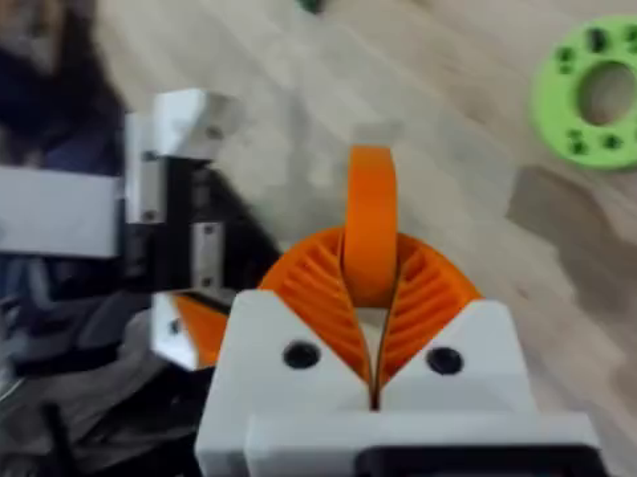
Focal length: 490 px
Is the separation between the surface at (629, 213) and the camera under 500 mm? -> Yes
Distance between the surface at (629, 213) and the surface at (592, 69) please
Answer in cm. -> 9.3 cm
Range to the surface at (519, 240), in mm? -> 339 mm
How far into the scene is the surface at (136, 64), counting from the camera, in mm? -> 838 mm
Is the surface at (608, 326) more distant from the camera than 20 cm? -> Yes
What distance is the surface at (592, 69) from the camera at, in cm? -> 28.4 cm
